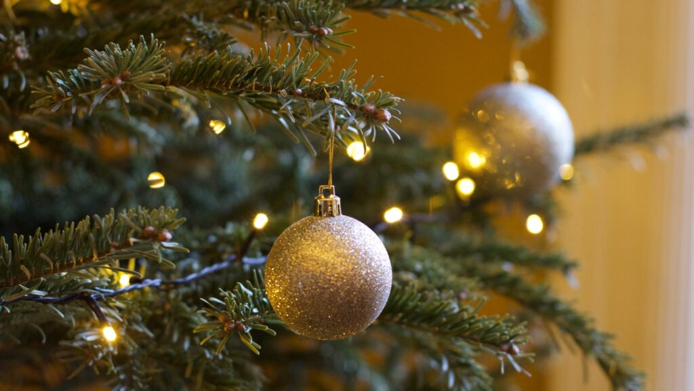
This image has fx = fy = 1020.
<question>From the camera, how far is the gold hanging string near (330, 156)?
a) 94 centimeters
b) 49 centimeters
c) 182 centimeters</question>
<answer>b) 49 centimeters</answer>
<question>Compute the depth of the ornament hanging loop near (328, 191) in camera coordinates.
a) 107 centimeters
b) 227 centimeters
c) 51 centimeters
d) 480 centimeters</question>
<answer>c) 51 centimeters</answer>
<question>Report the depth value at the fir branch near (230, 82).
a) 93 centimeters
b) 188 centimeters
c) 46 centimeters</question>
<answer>c) 46 centimeters</answer>
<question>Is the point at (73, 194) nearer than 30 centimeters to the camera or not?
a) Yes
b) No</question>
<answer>b) No</answer>
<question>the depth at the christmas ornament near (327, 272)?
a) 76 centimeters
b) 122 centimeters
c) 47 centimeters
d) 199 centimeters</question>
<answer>c) 47 centimeters</answer>
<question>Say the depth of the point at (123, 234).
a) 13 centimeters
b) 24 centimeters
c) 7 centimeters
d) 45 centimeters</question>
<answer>d) 45 centimeters</answer>
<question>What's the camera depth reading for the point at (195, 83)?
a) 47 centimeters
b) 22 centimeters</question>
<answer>a) 47 centimeters</answer>
